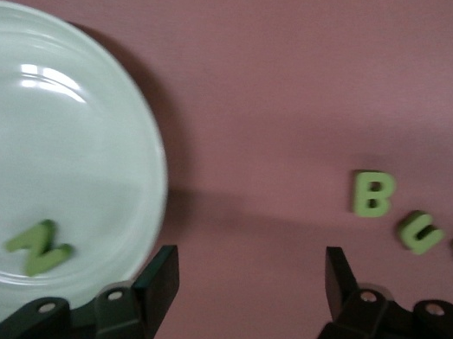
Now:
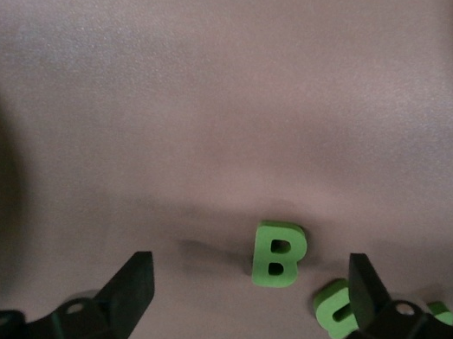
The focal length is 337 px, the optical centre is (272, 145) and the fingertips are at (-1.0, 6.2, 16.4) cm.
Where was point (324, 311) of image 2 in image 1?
[409, 232]
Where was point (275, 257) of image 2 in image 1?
[372, 194]
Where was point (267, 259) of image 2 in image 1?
[366, 196]
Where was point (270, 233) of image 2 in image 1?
[368, 178]
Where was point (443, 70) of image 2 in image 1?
out of view
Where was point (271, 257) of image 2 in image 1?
[369, 195]
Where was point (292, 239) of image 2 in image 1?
[384, 180]
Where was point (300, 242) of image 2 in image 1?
[391, 182]
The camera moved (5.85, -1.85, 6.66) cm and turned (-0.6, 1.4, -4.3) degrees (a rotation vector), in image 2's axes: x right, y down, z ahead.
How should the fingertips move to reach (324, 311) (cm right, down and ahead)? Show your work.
Same point in image 1: (409, 232)
Lens distortion: small
Without the rotation = (409, 232) rotated by (0.6, -1.4, 4.3) degrees = (392, 237)
Parallax in y = 237 - 311 = -74 px
Pixels from centre = 237 - 145 = 92 px
Depth = (focal length * move down - pixels from centre * move ahead) / parallax = (337 * (-1.85) - 92 * 6.66) / (-74) = (-623.45 - 612.72) / (-74) = -1236.17 / (-74) = 16.7 cm
Right of the camera = (x - centre x) * depth / focal length = (324 - 272) * 16.7 / 337 = 2.6 cm
Down from the camera = (y - centre y) * depth / focal length = (311 - 145) * 16.7 / 337 = 8.2 cm
From the fingertips = (right, down, depth) - fingertips = (2.6, 8.2, 16.7) - (-1.0, 6.2, 16.4) = (3.6, 2.0, 0.3) cm
Between the fingers? no
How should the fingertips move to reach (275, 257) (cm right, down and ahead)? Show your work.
Same point in image 1: (372, 194)
Lens distortion: small
Without the rotation = (372, 194) rotated by (0.6, -1.4, 4.3) degrees = (359, 197)
Parallax in x = 359 - 275 = 84 px
Pixels from centre = 359 - 272 = 87 px
Depth = (focal length * move right - pixels from centre * move ahead) / parallax = (337 * 5.85 - 87 * 6.66) / 84 = (1971.45 - 579.42) / 84 = 1392.03 / 84 = 16.6 cm
Right of the camera = (x - centre x) * depth / focal length = (275 - 272) * 16.6 / 337 = 0.1 cm
Down from the camera = (y - centre y) * depth / focal length = (257 - 145) * 16.6 / 337 = 5.5 cm
From the fingertips = (right, down, depth) - fingertips = (0.1, 5.5, 16.6) - (-1.0, 6.2, 16.4) = (1.1, -0.7, 0.2) cm
Between the fingers? yes
